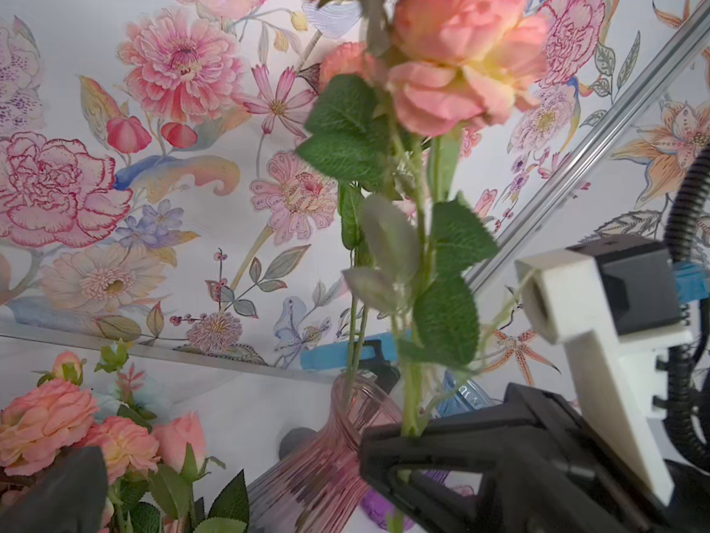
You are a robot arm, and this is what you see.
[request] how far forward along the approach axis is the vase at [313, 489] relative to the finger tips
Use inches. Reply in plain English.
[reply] The approach-axis offset between the TCP and the vase at [313, 489] is 6.5 in.
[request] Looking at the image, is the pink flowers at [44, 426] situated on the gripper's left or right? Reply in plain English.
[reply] For alignment with the pink flowers at [44, 426], the direction of travel is left.
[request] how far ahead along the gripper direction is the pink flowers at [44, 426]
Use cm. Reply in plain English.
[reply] The gripper's remaining advance to be level with the pink flowers at [44, 426] is 13.4 cm.
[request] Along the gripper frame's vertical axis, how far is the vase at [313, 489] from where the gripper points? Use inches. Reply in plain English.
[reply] The gripper's vertical error to the vase at [313, 489], expressed in its own frame, is 10.2 in down.
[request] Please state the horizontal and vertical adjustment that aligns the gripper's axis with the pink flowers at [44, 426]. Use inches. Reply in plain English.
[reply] In the end effector's frame, pointing the fingers straight at the pink flowers at [44, 426] calls for a shift of 7.0 in to the left and 5.7 in down.
